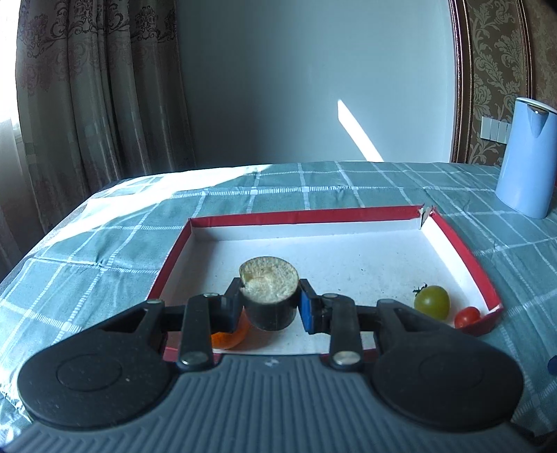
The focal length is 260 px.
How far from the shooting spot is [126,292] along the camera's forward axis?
0.825 feet

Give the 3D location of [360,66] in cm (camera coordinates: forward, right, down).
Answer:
(85.9, 35.5, -61.6)

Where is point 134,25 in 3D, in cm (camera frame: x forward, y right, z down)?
(76.3, -59.1, -83.9)

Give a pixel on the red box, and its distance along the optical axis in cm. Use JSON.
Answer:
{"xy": [303, 214], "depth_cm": 31.6}

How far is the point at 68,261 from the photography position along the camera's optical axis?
0.299 meters

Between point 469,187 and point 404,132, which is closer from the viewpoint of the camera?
point 469,187

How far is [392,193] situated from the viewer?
42.6cm

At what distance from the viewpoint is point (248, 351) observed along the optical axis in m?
0.189

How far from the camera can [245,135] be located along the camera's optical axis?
1.157 m

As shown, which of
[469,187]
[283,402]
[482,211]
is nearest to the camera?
[283,402]

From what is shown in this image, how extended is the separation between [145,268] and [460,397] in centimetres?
32.3

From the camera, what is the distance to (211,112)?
114.3cm

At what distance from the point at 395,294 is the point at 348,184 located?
27.7 centimetres

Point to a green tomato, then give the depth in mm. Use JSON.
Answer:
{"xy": [432, 301], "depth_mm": 180}

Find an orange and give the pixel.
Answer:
(232, 336)

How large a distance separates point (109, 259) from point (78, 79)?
2.239ft

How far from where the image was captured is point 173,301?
238 mm

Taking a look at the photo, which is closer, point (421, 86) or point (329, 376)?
point (329, 376)

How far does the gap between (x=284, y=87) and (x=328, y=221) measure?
89.0 centimetres

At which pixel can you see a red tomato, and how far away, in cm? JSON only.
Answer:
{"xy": [467, 316], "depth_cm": 16.1}

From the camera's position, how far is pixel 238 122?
113.4cm
